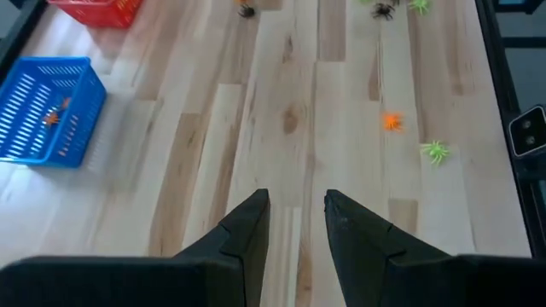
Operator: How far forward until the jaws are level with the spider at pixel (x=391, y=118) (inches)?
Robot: Around 9.6 in.
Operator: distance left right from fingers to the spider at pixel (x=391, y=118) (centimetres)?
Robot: 13.4 cm to the right.
